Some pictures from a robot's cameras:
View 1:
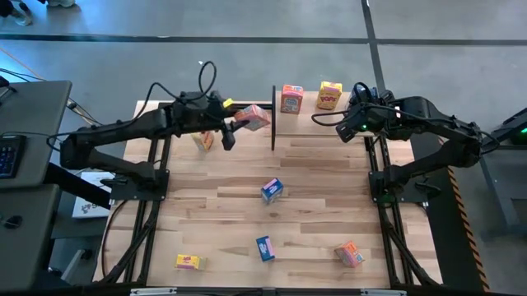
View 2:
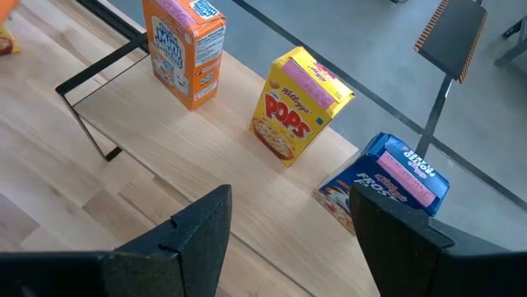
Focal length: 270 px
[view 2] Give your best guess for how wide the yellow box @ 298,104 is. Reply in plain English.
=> About 72 millimetres.
